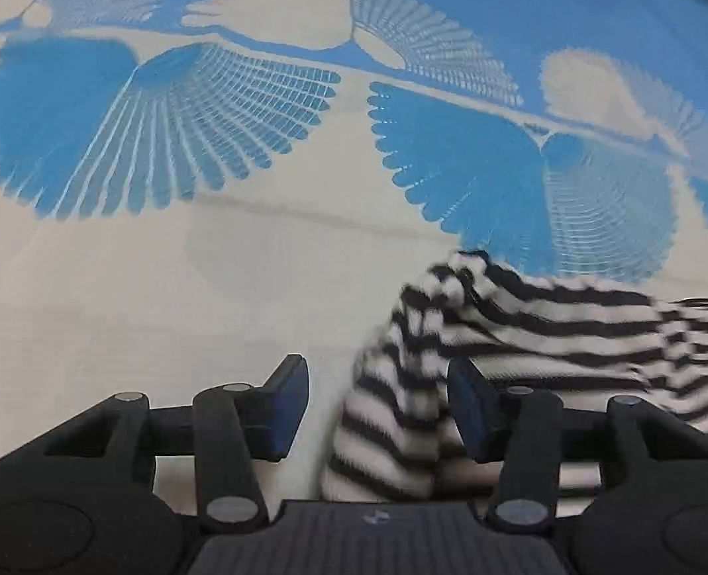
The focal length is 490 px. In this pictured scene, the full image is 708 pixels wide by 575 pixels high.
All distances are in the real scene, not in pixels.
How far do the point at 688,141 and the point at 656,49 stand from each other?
0.193m

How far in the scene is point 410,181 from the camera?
30.2 cm

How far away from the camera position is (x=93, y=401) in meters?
0.202

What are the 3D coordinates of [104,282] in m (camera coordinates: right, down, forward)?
(-0.127, -0.001, 0.229)

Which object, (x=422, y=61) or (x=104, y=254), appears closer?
(x=104, y=254)

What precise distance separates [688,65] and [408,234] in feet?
1.836

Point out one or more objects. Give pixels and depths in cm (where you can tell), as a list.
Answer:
- black-and-white striped garment (624, 354)
- blue-and-cream bedspread (234, 241): 25.5 cm

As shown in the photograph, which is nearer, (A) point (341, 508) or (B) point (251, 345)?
(A) point (341, 508)

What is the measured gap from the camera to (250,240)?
25.8 cm

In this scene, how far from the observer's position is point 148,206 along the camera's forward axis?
0.255 metres

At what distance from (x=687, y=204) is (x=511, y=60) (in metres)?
0.208

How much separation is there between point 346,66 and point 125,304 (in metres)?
0.233

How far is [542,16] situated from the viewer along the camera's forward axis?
1.539ft

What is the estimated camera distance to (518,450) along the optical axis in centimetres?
7.9

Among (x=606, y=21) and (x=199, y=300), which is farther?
(x=606, y=21)

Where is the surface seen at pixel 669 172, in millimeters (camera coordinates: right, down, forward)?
(289, -101, 379)

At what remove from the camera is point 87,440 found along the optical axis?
82 millimetres

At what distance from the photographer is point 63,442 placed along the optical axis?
0.258 feet
